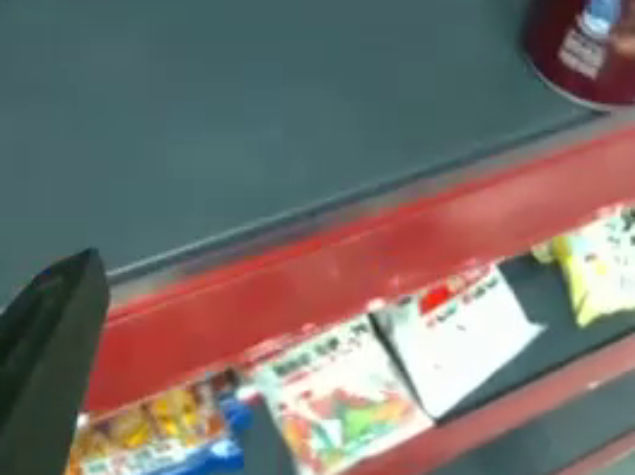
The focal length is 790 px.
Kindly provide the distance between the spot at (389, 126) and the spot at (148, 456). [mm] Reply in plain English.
~400 millimetres
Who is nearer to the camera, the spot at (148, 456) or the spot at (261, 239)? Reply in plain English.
the spot at (261, 239)
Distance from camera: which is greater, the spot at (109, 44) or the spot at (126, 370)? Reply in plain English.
It would be the spot at (109, 44).
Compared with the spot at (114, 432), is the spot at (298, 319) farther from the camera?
No
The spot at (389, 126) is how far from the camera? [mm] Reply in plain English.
306 millimetres.
